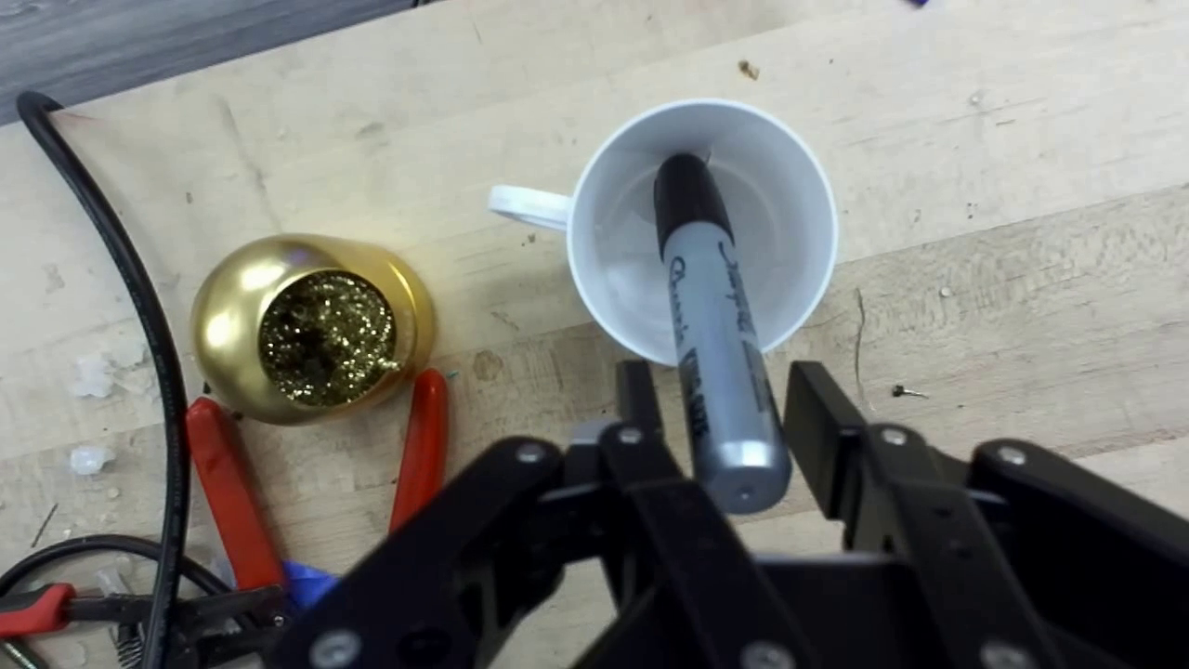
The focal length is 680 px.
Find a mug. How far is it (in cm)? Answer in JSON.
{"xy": [608, 270], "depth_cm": 20.4}
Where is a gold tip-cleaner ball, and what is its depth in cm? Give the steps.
Position in the image: (311, 325)
Edge pixels: (194, 350), (429, 299)
Apparent size = sqrt((429 - 194)^2 + (350 - 299)^2) = 240 px
Actual size ≈ 8.2 cm
Depth = focal length * actual size / apparent size = 680 * 8.2 / 240 = 23.2 cm
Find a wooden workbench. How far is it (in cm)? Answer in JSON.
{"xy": [986, 307], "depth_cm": 25.8}
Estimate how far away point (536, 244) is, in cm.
27.0
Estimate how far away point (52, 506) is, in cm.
29.6
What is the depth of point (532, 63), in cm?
26.5
